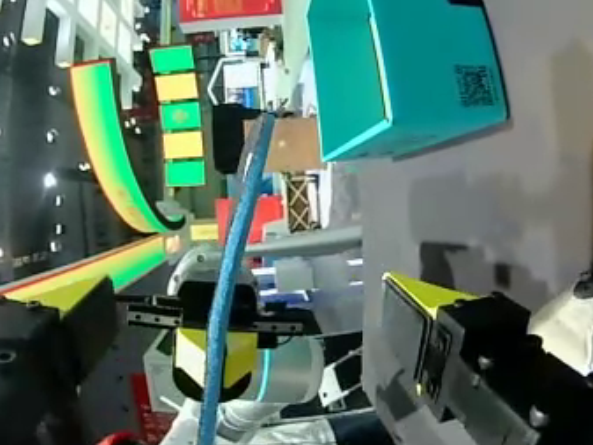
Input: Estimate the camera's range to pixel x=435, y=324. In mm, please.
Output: 85 mm, roughly.
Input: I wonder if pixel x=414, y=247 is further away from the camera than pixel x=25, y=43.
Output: No.
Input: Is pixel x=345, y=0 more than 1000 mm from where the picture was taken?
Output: No.
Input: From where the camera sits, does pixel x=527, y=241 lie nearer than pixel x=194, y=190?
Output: Yes.
